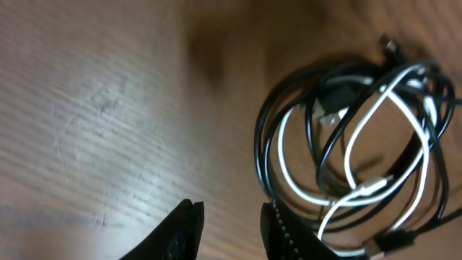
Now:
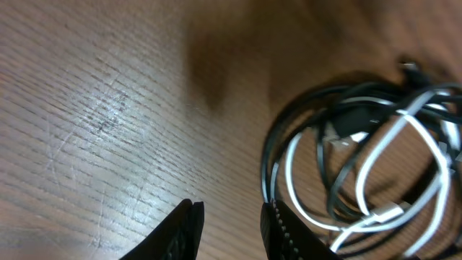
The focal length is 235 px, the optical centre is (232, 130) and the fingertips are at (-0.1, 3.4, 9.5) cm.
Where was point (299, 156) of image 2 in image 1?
[289, 133]
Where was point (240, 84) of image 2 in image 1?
[235, 65]
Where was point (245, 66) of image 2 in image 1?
[239, 48]
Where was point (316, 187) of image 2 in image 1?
[307, 163]
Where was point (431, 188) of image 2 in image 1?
[413, 162]
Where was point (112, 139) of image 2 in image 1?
[114, 119]
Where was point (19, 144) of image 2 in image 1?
[24, 126]
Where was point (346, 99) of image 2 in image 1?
[332, 77]
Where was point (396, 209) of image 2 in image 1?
[381, 182]
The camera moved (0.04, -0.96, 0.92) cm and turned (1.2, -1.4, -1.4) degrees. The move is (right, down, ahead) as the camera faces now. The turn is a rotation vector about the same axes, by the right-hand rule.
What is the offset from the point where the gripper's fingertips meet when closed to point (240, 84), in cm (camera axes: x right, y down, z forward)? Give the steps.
In image 1: (235, 65)
Lens distortion: small
Corrected for the turn = (235, 65) rotated by (-1.2, 1.4, 1.4) degrees = (242, 70)
Disparity in y = 70 - 84 = -14 px
Pixels from centre = 70 - 130 = -60 px
Depth = (focal length * move down - pixels from centre * move ahead) / disparity = (235 * (-0.96) - (-60) * 0.92) / (-14) = (-225.6 - (-55.2)) / (-14) = -170.4 / (-14) = 12.2 cm
Right of the camera = (x - centre x) * depth / focal length = (240 - 232) * 12.2 / 235 = 0.4 cm
Down from the camera = (y - centre y) * depth / focal length = (84 - 130) * 12.2 / 235 = -2.4 cm
Offset = (right, down, depth) - fingertips = (0.4, -2.4, 12.2) - (-0.1, 3.4, 9.5) = (0.5, -5.8, 2.7) cm
Between the fingers? no
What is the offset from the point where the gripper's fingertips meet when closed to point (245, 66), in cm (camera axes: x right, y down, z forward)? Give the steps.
In image 1: (239, 48)
Lens distortion: small
Corrected for the turn = (239, 48) rotated by (-1.2, 1.4, 1.4) degrees = (247, 54)
Disparity in y = 54 - 66 = -12 px
Pixels from centre = 54 - 130 = -76 px
Depth = (focal length * move down - pixels from centre * move ahead) / disparity = (235 * (-0.96) - (-76) * 0.92) / (-12) = (-225.6 - (-69.92)) / (-12) = -155.68 / (-12) = 13.0 cm
Right of the camera = (x - centre x) * depth / focal length = (245 - 232) * 13.0 / 235 = 0.7 cm
Down from the camera = (y - centre y) * depth / focal length = (66 - 130) * 13.0 / 235 = -3.5 cm
Offset = (right, down, depth) - fingertips = (0.7, -3.5, 13.0) - (-0.1, 3.4, 9.5) = (0.8, -6.9, 3.5) cm
Between the fingers? no
